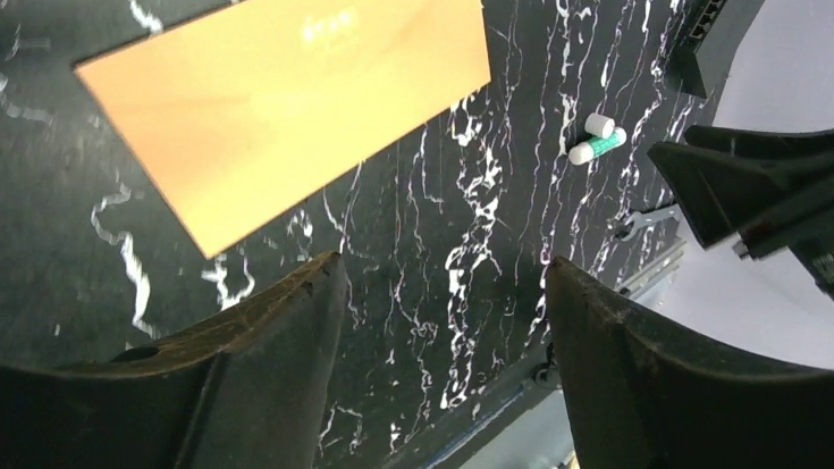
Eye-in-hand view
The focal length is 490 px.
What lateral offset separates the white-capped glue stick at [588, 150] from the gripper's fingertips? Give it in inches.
5.3 inches to the right
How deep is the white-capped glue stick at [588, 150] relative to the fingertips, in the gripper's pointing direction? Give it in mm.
256 millimetres
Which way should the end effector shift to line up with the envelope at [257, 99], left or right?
left
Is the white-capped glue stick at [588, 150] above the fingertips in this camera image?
yes
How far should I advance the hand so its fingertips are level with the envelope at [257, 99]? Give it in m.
0.113 metres
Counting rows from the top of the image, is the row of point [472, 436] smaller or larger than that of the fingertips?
larger
